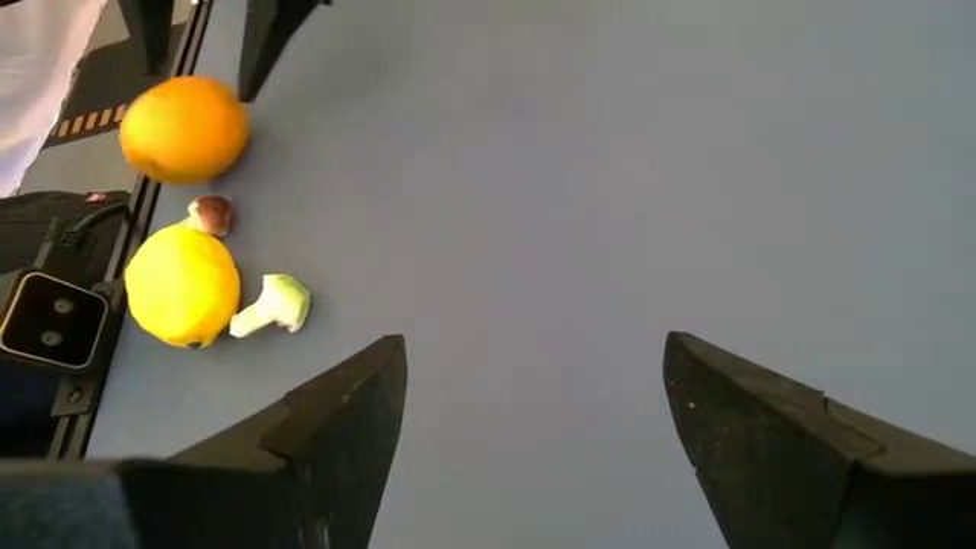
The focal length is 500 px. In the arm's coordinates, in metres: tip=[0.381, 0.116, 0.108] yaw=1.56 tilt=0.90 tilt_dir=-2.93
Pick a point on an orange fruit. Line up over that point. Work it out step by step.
Orange fruit: at (185, 121)
Where the gripper would land: (585, 442)
Gap right in the image ≈ -0.204 m
Gap up in the image ≈ 0.174 m
Image right, in the arm's axes = (cos(yaw), sin(yaw)) = (cos(1.56), sin(1.56)) = (0.011, 1.000)
Image up, in the arm's axes = (-sin(yaw), cos(yaw)) = (-1.000, 0.011)
Move = gap right * image right + gap up * image up = -0.204 * (0.011, 1.000) + 0.174 * (-1.000, 0.011) = (-0.176, -0.202) m
New position = tip + move = (0.381, 0.116) + (-0.176, -0.202) = (0.205, -0.086) m
Distance to move = sqrt((-0.176)^2 + (-0.202)^2) = 0.268 m
Already lined up (within 0.02 m)? 0.268 >= 0.02, so no
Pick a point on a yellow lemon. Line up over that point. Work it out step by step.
Yellow lemon: at (180, 272)
Where the gripper would land: (585, 442)
Gap right in the image ≈ -0.181 m
Gap up in the image ≈ 0.078 m
Image right, in the arm's axes = (cos(yaw), sin(yaw)) = (cos(1.56), sin(1.56)) = (0.011, 1.000)
Image up, in the arm's axes = (-sin(yaw), cos(yaw)) = (-1.000, 0.011)
Move = gap right * image right + gap up * image up = -0.181 * (0.011, 1.000) + 0.078 * (-1.000, 0.011) = (-0.080, -0.180) m
New position = tip + move = (0.381, 0.116) + (-0.080, -0.180) = (0.301, -0.064) m
Distance to move = sqrt((-0.080)^2 + (-0.180)^2) = 0.197 m
Already lined up (within 0.02 m)? 0.197 >= 0.02, so no
